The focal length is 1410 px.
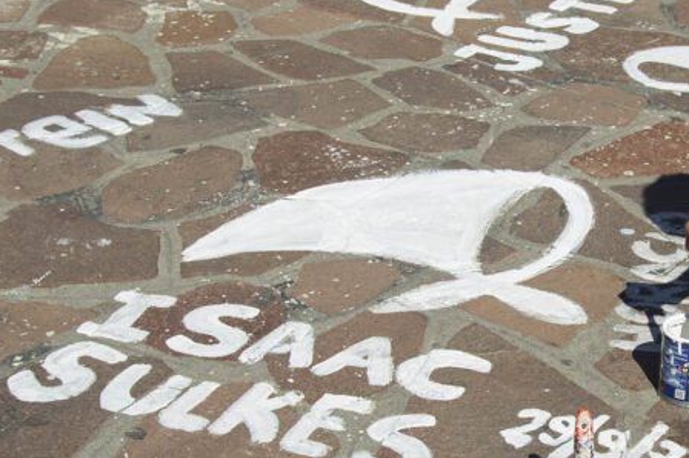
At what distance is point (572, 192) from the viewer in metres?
3.66

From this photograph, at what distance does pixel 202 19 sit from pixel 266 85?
612 millimetres

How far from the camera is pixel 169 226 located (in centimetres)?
355

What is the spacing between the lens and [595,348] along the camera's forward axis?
3.03m

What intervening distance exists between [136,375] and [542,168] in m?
1.33

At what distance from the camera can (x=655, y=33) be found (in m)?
4.61

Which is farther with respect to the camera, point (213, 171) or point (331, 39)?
point (331, 39)

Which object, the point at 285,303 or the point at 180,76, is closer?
the point at 285,303

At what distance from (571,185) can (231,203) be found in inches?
34.9

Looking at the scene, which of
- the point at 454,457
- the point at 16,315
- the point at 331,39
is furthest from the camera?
the point at 331,39

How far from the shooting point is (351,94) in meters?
4.23

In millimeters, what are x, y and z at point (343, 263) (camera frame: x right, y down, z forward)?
(-1, 82, 3382)

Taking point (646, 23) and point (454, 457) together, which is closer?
point (454, 457)

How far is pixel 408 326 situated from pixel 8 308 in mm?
901

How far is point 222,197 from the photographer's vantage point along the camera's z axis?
3679 mm

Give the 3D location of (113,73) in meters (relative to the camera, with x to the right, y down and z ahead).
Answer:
(-0.71, -0.48, 4.40)

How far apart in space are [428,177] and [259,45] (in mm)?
1075

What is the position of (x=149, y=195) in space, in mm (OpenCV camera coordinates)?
(-500, -86, 3690)

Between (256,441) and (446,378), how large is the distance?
43 cm

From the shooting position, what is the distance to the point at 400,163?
12.6 feet

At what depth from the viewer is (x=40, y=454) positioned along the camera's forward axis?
2771mm

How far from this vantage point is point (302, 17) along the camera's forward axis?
4.80 meters

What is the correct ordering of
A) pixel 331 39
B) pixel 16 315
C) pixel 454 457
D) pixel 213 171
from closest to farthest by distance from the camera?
pixel 454 457, pixel 16 315, pixel 213 171, pixel 331 39
